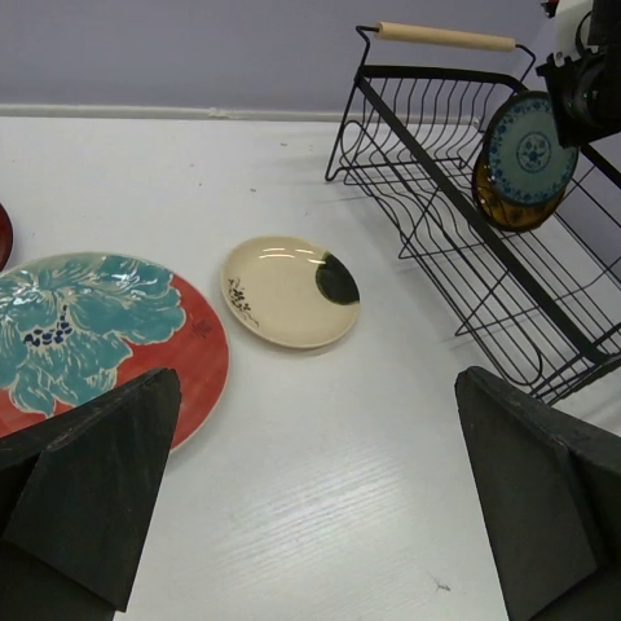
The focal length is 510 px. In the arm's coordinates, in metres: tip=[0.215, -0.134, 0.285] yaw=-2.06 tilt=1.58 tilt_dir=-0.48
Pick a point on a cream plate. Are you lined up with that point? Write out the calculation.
Cream plate: pixel (286, 287)
Spot straight below the gripper: (205, 583)
Error right in the image: about 0.039 m
Error up in the image: about 0.290 m
Image right, in the arm's axes = (cos(yaw), sin(yaw)) = (cos(-2.06), sin(-2.06)) = (-0.470, -0.883)
Image up, in the arm's axes = (-sin(yaw), cos(yaw)) = (0.883, -0.470)
Move = error right * image right + error up * image up = 0.039 * (-0.470, -0.883) + 0.290 * (0.883, -0.470) = (0.238, -0.171) m
New position = tip + move = (0.215, -0.134) + (0.238, -0.171) = (0.453, -0.305) m
Length of the move = sqrt(0.238^2 + (-0.171)^2) = 0.293 m
Lined up (within 0.02 m)? 0.293 >= 0.02, so no
